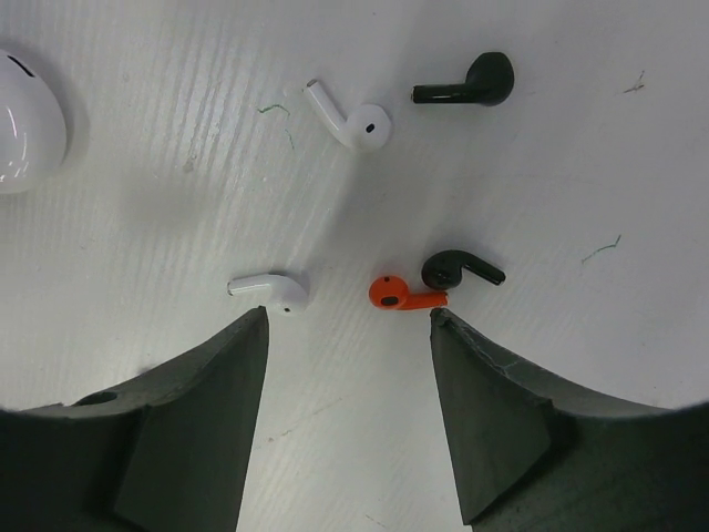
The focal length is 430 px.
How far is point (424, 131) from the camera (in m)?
0.152
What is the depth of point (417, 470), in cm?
21.6
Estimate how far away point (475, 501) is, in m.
0.097
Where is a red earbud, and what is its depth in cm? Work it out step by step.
Position in the image: (390, 294)
Edge pixels: (369, 293), (445, 293)
Size in the image = 445 - 369 = 76 px
Physical size ≈ 3.1 cm
Depth = focal length * physical size / size in the image = 430 * 3.1 / 76 = 17.5 cm
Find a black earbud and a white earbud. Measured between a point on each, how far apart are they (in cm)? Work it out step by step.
Black earbud: pixel (441, 272), depth ≈ 16.4 cm
White earbud: pixel (366, 132), depth ≈ 14.3 cm
Difference in the image plane ≈ 5.5 cm
Depth difference = 16.4 - 14.3 = 2.1 cm
Straight-line distance = sqrt(difference in the image plane^2 + depth difference^2) = sqrt(5.5^2 + 2.1^2) = 5.9 cm
